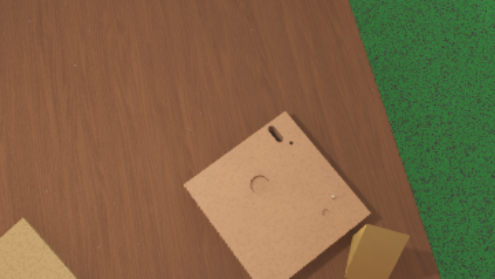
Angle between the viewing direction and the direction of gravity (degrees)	18
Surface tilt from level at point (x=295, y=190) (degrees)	0
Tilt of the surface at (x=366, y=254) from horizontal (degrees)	60
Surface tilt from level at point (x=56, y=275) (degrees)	0
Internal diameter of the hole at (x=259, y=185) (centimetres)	3.1
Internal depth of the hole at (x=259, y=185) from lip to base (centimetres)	0.8
